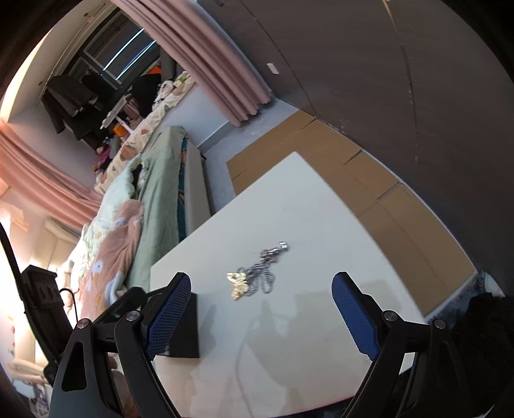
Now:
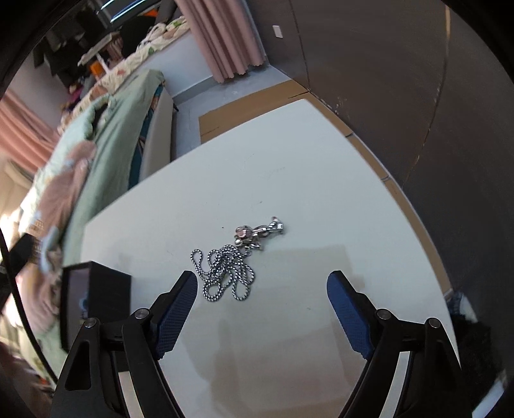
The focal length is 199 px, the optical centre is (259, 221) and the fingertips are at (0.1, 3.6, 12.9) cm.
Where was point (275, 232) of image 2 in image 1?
[283, 250]
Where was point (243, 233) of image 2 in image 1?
[264, 254]
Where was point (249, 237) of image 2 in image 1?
[267, 255]
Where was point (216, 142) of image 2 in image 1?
[249, 192]
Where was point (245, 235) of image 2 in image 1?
[265, 255]
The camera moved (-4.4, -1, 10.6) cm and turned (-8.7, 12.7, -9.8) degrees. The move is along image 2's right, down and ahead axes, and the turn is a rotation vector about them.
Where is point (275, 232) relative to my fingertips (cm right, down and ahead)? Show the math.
In image 1: (283, 250)
Lens distortion: small
Corrected for the turn = (283, 250) rotated by (8.7, -12.7, 9.8) degrees = (236, 219)
Disparity in x = 236 - 275 = -39 px
Pixels from centre = 236 - 259 = -23 px
Depth = (focal length * move right - pixels from centre * move ahead) / disparity = (199 * (-4.4) - (-23) * 10.6) / (-39) = (-875.6 - (-243.8)) / (-39) = -631.8 / (-39) = 16.2 cm
Right of the camera = (x - centre x) * depth / focal length = (275 - 259) * 16.2 / 199 = 1.3 cm
Down from the camera = (y - centre y) * depth / focal length = (232 - 221) * 16.2 / 199 = 0.9 cm
Offset = (right, down, depth) - fingertips = (1.3, 0.9, 16.2) - (0.1, 3.6, 12.9) = (1.2, -2.7, 3.3) cm
Would closing now pinch that exact spot? no
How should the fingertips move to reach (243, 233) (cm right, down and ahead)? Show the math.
In image 1: (264, 254)
Lens distortion: small
Corrected for the turn = (264, 254) rotated by (8.7, -12.7, 9.8) degrees = (217, 220)
Disparity in x = 217 - 243 = -26 px
Pixels from centre = 217 - 259 = -42 px
Depth = (focal length * move right - pixels from centre * move ahead) / disparity = (199 * (-4.4) - (-42) * 10.6) / (-26) = (-875.6 - (-445.2)) / (-26) = -430.4 / (-26) = 16.6 cm
Right of the camera = (x - centre x) * depth / focal length = (243 - 259) * 16.6 / 199 = -1.3 cm
Down from the camera = (y - centre y) * depth / focal length = (233 - 221) * 16.6 / 199 = 1.0 cm
Offset = (right, down, depth) - fingertips = (-1.3, 1.0, 16.6) - (0.1, 3.6, 12.9) = (-1.4, -2.6, 3.7) cm
Would closing now pinch that exact spot? no
